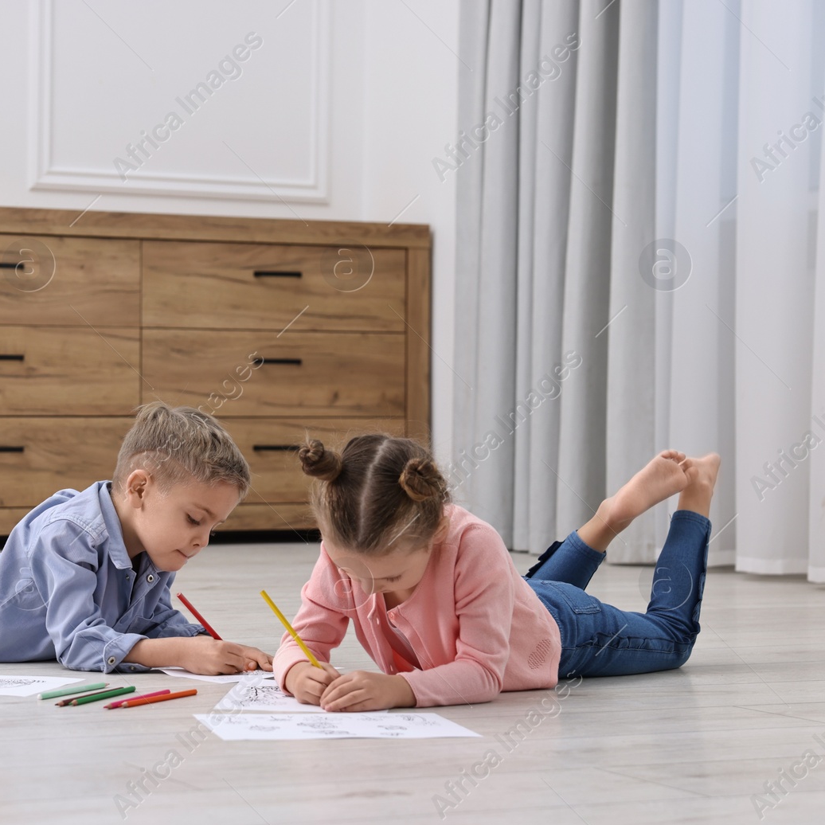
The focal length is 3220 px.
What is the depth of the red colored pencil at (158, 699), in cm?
568.7
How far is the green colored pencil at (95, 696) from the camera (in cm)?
580.1
